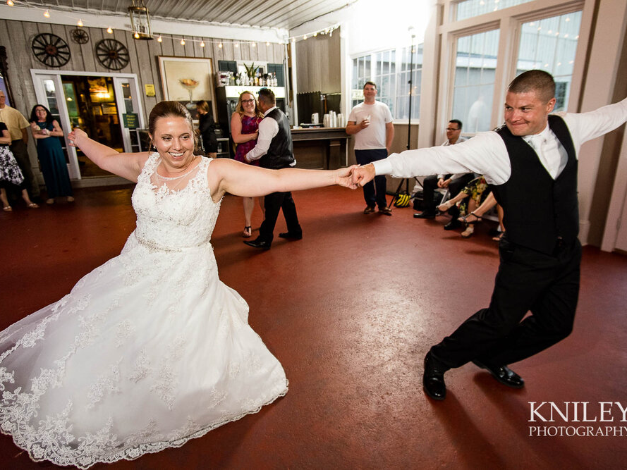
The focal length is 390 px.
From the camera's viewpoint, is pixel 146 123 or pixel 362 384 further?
pixel 146 123

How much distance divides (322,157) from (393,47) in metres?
2.79

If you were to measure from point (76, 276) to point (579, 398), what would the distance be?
14.0ft

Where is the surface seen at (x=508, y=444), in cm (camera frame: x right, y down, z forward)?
(94, 100, 184)

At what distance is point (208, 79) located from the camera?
991 cm

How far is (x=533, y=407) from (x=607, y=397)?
43 centimetres

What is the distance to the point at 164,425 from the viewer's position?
1.84 metres

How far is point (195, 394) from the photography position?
1.87 meters

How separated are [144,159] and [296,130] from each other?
238 inches

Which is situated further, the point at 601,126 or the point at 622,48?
the point at 622,48

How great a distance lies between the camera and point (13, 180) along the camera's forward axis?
6.81m

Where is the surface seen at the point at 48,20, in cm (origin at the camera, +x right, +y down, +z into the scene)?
(-551, -448, 817)

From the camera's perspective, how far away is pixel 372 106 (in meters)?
5.80

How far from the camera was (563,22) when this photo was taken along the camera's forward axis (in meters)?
4.56

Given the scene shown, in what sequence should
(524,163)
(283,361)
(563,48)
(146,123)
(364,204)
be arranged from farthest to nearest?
(146,123) > (364,204) > (563,48) > (283,361) > (524,163)

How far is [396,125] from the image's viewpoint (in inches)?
299

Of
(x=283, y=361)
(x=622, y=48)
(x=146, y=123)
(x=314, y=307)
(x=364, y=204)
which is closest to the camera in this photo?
(x=283, y=361)

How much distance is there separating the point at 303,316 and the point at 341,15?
7676 mm

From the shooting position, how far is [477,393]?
2.19 metres

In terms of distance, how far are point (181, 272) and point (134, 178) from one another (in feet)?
2.39

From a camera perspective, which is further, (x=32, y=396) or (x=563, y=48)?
(x=563, y=48)

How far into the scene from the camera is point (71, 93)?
41.2ft

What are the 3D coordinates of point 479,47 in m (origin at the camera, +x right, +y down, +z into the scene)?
(2.45, -2.77, 5.70)
